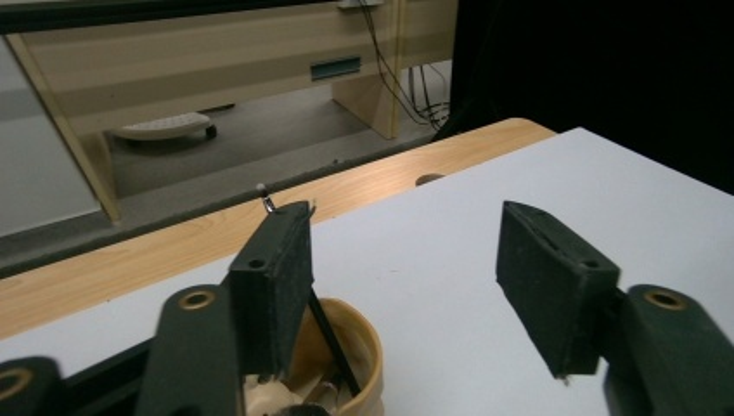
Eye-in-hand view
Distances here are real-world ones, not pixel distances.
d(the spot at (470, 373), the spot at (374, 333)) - 10.5 centimetres
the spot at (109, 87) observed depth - 110.9 centimetres
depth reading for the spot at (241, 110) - 202.2 centimetres
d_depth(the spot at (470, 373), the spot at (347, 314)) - 5.2 centimetres
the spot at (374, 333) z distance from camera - 18.6 centimetres
